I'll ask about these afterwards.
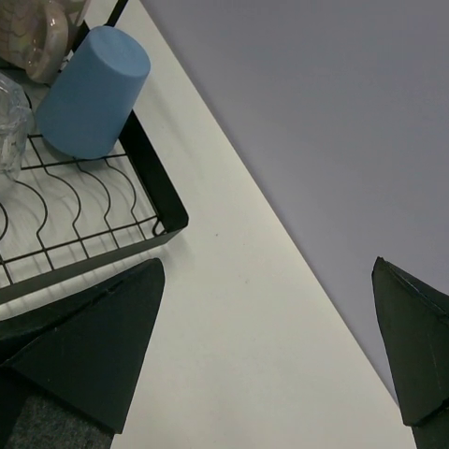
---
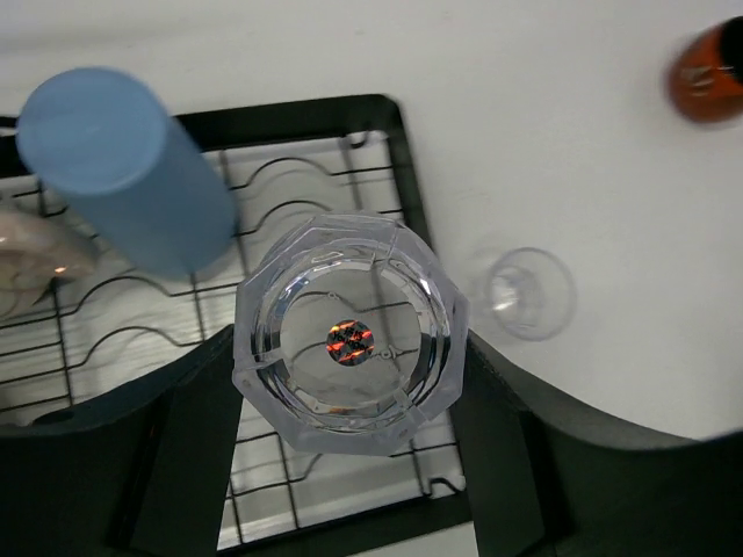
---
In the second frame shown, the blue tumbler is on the left.
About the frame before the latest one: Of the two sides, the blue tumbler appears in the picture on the left.
